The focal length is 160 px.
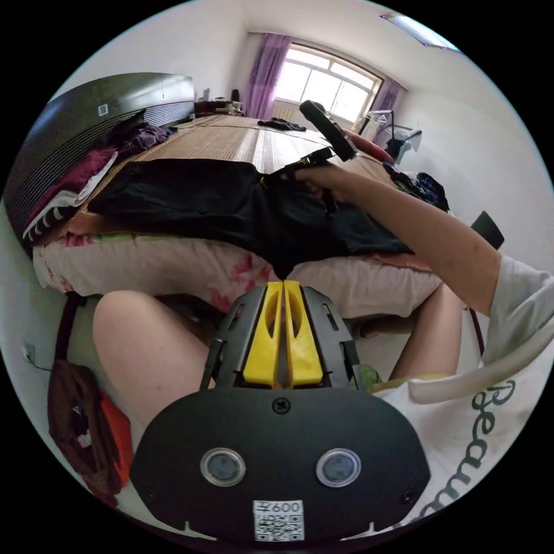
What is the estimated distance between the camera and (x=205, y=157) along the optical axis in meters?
0.693

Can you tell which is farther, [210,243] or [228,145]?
[228,145]

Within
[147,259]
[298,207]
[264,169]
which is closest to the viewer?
[147,259]

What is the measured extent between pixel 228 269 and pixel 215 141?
1.137 m

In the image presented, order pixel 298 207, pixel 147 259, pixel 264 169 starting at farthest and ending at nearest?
pixel 264 169 → pixel 298 207 → pixel 147 259

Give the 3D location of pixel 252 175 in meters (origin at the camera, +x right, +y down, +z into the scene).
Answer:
(-0.111, -0.456, 0.604)

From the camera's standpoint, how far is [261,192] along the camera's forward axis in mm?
551

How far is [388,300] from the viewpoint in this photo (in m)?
0.604

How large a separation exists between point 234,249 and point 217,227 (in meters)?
0.083

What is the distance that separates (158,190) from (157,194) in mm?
28

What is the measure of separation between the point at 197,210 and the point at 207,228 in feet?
0.272

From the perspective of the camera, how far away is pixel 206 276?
452 mm

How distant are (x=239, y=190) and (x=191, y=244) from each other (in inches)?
10.87

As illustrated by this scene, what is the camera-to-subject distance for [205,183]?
503mm

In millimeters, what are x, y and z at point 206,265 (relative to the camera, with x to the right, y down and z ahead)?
(-203, -49, 434)

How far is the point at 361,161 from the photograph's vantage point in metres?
1.385

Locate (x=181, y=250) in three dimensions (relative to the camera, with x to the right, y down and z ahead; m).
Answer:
(-0.272, -0.092, 0.404)

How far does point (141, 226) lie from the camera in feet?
1.204

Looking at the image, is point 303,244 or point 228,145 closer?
point 303,244

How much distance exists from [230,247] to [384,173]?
1.968 metres

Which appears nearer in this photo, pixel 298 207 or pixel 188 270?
pixel 188 270

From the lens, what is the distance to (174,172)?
0.486 metres

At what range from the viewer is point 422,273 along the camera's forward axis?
1.943ft
